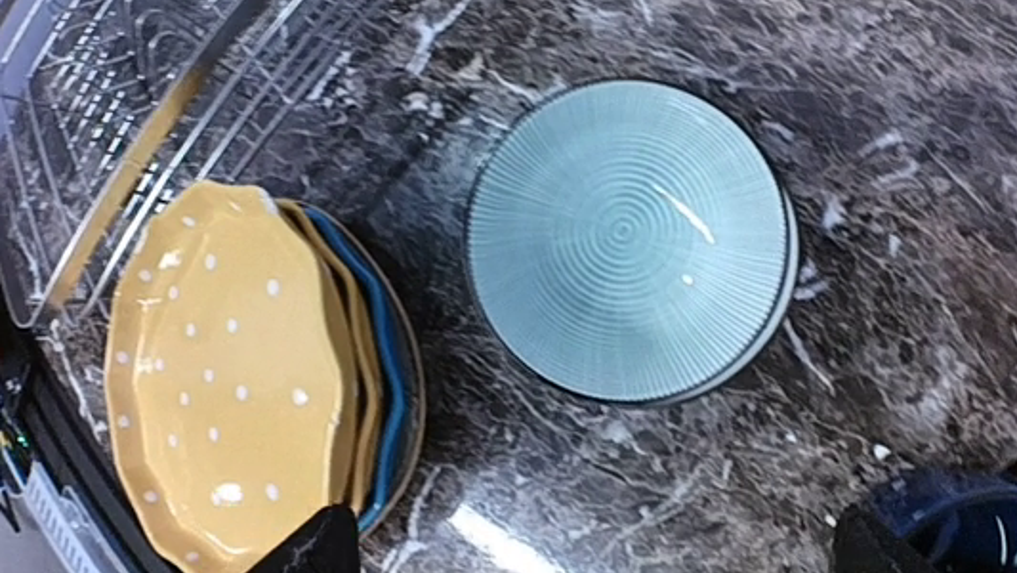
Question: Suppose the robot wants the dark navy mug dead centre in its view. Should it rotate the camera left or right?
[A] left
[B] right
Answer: [B] right

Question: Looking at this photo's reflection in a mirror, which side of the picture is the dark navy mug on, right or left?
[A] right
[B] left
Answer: [B] left

